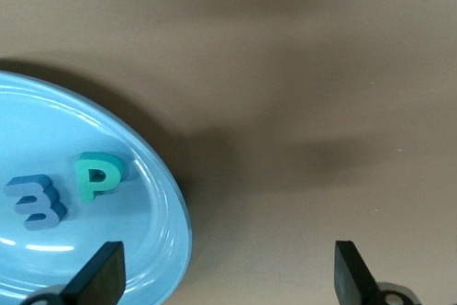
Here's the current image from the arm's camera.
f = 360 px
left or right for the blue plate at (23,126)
left
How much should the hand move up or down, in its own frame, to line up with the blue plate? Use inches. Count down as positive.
-2.1
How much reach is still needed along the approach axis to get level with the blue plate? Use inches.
1.4
